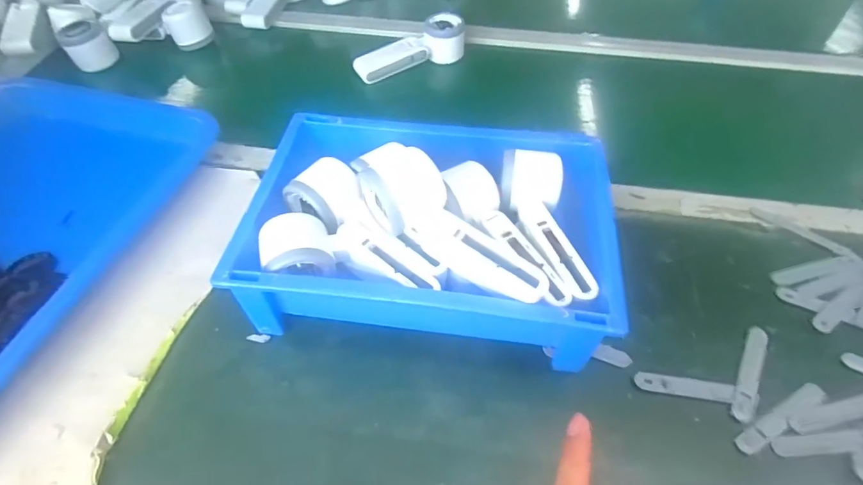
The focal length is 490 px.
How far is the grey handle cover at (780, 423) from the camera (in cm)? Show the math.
Opposite edges: (739, 450), (820, 387)
Real span ≈ 7.9 cm
Span in the image = √((820 − 739)² + (450 − 387)²) = 103 px
Depth = focal length × real span ÷ span in the image = 490 × 7.9 ÷ 103 = 37.6 cm
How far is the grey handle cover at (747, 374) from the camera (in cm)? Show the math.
Opposite edges: (761, 328), (739, 422)
Real span ≈ 7.9 cm
Span in the image = √((761 − 739)² + (422 − 328)²) = 97 px
Depth = focal length × real span ÷ span in the image = 490 × 7.9 ÷ 97 = 39.9 cm
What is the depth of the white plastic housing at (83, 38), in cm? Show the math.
Opposite edges: (59, 4), (101, 71)
Real span ≈ 11.1 cm
Span in the image = √((101 − 59)² + (71 − 4)²) = 79 px
Depth = focal length × real span ÷ span in the image = 490 × 11.1 ÷ 79 = 68.8 cm
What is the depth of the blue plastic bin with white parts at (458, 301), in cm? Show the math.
Opposite edges: (209, 278), (629, 330)
Real span ≈ 37.6 cm
Span in the image = √((629 − 209)² + (330 − 278)²) = 423 px
Depth = focal length × real span ÷ span in the image = 490 × 37.6 ÷ 423 = 43.6 cm
